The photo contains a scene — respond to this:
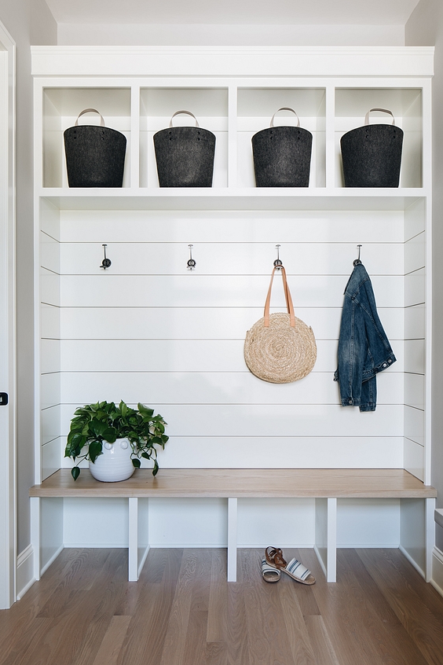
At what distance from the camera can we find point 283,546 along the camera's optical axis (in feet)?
9.35

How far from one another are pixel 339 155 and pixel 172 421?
161 cm

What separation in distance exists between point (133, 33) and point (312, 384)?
2051 mm

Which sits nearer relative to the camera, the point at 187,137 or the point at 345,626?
the point at 345,626

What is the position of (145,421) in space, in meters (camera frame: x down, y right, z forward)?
(0.42, -0.36, 2.58)

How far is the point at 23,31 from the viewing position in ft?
7.90

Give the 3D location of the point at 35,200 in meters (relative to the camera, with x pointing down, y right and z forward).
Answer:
(-0.61, -0.85, 2.54)

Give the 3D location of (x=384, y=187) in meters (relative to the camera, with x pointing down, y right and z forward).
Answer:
(-0.67, 0.75, 2.51)

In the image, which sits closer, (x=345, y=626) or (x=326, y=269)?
(x=345, y=626)

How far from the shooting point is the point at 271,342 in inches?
109

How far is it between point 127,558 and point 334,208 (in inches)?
80.7

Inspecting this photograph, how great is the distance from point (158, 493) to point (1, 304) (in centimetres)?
105

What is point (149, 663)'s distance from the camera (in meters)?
1.86

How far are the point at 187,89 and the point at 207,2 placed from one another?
0.49m

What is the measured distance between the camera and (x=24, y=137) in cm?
243

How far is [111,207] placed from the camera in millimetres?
2793

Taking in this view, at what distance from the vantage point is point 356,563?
8.72 ft

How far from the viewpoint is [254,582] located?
248 cm

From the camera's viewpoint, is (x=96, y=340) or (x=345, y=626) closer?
(x=345, y=626)

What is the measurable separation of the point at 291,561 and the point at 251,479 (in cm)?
41

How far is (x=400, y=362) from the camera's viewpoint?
2.81 m
